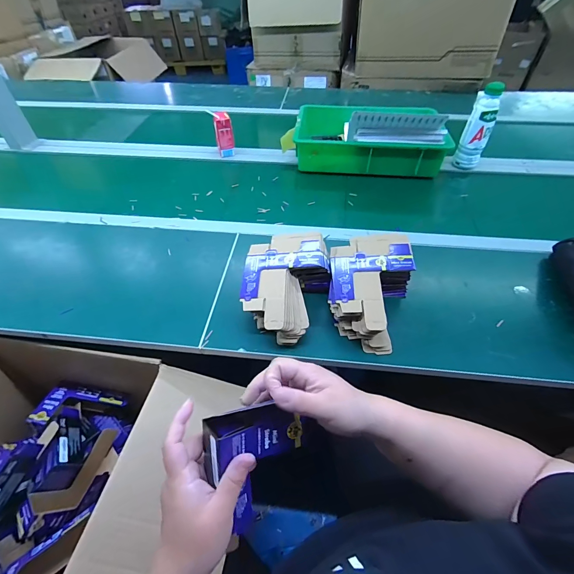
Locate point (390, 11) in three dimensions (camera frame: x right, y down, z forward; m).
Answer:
(0.396, -1.053, 1.200)

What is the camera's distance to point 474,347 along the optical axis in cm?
49.6

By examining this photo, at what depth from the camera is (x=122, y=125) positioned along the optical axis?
132.2cm

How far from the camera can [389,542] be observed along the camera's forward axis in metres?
0.279

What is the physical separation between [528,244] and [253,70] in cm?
140.6

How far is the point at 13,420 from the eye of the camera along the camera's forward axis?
66.5cm

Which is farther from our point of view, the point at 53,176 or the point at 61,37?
the point at 61,37

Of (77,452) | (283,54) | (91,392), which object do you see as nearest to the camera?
(77,452)

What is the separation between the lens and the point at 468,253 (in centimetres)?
65.5

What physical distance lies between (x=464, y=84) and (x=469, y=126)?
0.648 metres

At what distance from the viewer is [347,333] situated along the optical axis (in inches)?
20.65

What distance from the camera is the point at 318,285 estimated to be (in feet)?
1.918

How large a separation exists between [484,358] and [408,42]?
53.13 inches

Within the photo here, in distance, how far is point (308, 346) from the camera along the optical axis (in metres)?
0.526

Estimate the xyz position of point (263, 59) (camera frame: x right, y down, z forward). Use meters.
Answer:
(-0.109, -1.042, 1.441)

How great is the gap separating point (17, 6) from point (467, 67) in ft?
7.707

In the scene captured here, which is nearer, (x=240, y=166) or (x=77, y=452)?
(x=77, y=452)

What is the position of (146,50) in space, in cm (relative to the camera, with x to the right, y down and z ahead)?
(-87.4, -146.7, 195.1)

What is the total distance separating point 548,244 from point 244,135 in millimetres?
1516

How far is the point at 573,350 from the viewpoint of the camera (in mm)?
512

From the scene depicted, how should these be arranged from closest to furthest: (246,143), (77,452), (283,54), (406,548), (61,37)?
(406,548)
(77,452)
(283,54)
(246,143)
(61,37)

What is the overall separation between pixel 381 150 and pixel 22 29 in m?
2.056
